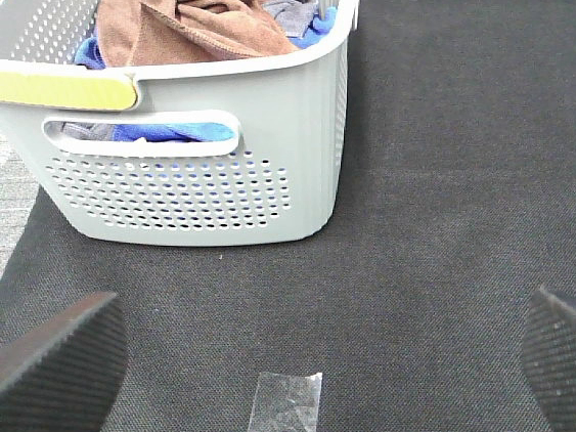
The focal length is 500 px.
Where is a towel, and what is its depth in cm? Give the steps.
Position in the image: (193, 17)
Edges: (97, 18), (273, 18)
Span in pixels = 273 - 97 = 176 px
Real span ≈ 16.7 cm
Depth = focal length * real span / span in pixels = 500 * 16.7 / 176 = 47.4 cm
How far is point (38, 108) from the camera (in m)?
0.296
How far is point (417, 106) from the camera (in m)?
0.532
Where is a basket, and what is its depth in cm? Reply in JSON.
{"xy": [205, 166], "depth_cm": 33.6}
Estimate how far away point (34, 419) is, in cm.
8.5
